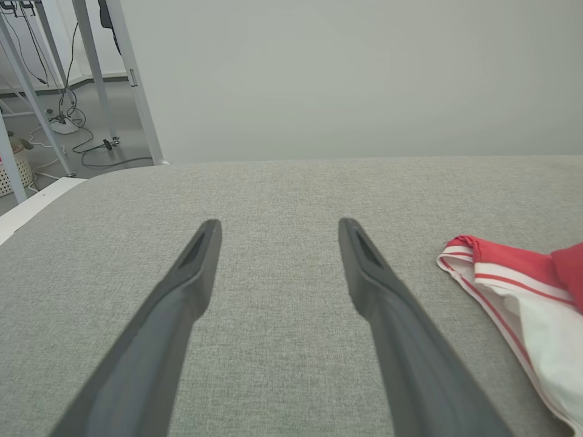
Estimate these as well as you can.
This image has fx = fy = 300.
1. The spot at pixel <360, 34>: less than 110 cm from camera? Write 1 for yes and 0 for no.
1
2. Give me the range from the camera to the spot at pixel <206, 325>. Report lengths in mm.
about 214 mm
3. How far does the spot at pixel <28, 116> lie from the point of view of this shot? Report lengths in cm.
about 196.3 cm
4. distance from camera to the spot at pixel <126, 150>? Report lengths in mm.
about 1384 mm
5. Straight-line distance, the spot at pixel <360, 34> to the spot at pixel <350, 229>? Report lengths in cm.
about 55.5 cm
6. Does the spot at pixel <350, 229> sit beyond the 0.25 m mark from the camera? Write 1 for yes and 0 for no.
0
